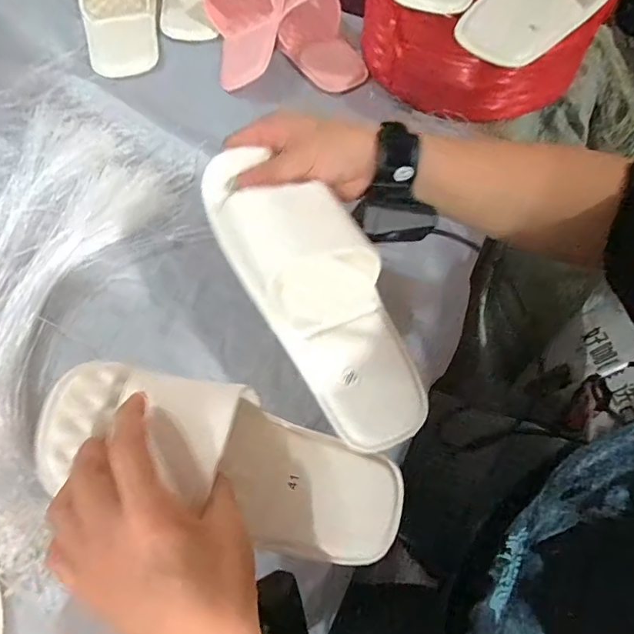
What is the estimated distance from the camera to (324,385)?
0.348 meters

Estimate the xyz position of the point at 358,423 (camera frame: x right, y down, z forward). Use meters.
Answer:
(0.031, 0.079, 0.345)

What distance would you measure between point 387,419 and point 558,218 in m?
0.217

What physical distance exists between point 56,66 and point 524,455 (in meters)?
0.762

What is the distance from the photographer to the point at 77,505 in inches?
9.79

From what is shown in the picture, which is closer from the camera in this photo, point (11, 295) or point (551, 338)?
point (11, 295)

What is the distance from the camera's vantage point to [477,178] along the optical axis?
15.25 inches

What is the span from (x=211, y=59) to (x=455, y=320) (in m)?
0.476

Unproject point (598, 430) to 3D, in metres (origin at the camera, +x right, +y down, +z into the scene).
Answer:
(0.378, 0.154, 0.622)

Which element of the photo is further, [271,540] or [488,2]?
[488,2]

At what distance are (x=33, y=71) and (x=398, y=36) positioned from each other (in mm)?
470

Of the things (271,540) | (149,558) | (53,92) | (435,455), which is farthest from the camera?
(53,92)

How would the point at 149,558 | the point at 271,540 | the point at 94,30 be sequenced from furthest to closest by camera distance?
the point at 94,30
the point at 271,540
the point at 149,558

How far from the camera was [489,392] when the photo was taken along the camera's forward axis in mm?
747

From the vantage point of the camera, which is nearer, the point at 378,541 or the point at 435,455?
the point at 378,541

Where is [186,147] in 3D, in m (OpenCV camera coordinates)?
(-0.153, -0.199, 0.586)

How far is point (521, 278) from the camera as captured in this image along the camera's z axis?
0.702 metres

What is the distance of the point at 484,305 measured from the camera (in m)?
0.736

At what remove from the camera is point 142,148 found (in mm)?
583

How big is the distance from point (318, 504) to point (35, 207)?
45.3cm

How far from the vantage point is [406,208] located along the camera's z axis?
0.406 metres

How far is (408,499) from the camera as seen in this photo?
0.528 m

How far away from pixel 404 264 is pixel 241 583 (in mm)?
349
